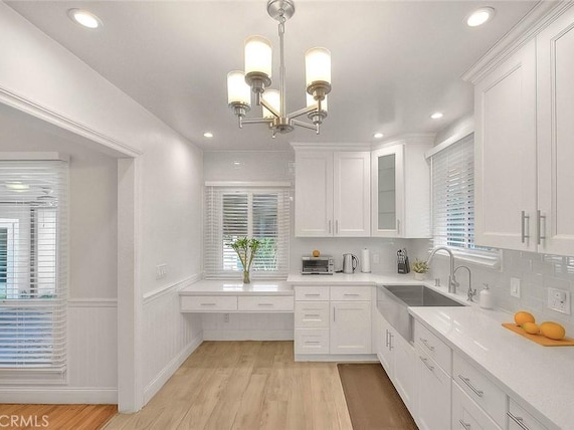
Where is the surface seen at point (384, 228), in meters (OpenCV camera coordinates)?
(1.16, 0.16, 3.47)

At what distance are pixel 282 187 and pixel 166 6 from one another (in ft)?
9.16

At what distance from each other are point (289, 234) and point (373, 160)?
1.45 m

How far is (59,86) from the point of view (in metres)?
1.72

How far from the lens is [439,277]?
303cm

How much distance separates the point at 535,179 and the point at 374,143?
7.55 feet

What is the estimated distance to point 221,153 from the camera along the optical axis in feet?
13.5

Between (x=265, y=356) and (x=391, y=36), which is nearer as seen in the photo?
(x=391, y=36)

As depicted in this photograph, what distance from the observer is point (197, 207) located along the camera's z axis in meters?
3.96

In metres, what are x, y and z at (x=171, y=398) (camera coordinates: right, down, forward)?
(-1.00, 1.60, 2.67)

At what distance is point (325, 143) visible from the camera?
3.55m

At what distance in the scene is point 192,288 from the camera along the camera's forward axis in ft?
11.4

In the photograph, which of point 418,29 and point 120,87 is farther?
point 120,87

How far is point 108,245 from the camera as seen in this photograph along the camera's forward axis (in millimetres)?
2620

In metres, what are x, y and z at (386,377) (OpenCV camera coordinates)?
(0.98, 1.60, 2.90)

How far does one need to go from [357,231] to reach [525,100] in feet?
7.55

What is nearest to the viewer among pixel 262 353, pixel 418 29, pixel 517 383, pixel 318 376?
pixel 517 383

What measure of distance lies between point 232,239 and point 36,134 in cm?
225

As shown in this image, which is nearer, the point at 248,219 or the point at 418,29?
the point at 418,29

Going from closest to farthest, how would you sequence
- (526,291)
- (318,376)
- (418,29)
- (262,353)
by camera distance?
(418,29), (526,291), (318,376), (262,353)

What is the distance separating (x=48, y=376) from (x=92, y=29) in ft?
9.01

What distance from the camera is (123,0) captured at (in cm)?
135

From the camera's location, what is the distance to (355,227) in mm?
3580
